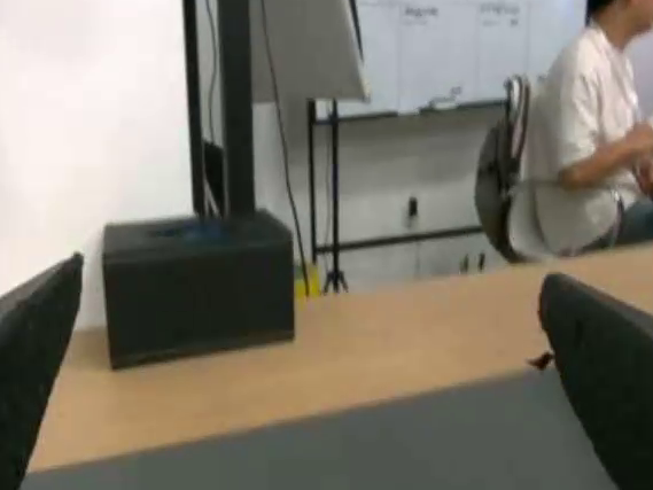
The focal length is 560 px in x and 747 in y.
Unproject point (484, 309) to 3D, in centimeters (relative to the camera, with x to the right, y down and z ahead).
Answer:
(19.4, 6.1, 71.1)

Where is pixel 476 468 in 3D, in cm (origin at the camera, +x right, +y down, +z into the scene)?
(11.3, 12.8, 43.0)

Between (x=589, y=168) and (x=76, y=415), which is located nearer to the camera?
(x=76, y=415)

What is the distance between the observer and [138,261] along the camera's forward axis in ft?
1.771

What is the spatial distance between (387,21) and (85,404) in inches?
105.02

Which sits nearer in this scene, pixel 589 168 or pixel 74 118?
pixel 74 118

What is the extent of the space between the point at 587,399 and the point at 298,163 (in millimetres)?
2908

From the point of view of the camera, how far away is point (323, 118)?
9.525 feet

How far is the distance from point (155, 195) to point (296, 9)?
1.200m

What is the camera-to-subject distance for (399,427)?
47.7 centimetres

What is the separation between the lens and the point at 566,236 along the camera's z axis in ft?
7.061

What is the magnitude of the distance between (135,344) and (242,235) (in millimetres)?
145

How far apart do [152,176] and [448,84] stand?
2.634 metres

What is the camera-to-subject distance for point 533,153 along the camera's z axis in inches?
86.54

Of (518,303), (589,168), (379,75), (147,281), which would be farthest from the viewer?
(379,75)

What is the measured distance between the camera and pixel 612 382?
4.04 inches

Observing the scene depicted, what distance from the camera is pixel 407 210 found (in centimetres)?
328.4

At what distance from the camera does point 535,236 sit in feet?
7.503

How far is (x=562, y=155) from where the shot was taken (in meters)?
2.060

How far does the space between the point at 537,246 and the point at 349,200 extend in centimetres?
111.7

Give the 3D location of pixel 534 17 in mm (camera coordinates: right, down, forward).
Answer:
(1123, -929, 3229)

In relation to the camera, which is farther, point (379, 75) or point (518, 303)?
point (379, 75)

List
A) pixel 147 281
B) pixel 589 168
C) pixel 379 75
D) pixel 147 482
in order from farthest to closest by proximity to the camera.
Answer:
pixel 379 75, pixel 589 168, pixel 147 281, pixel 147 482
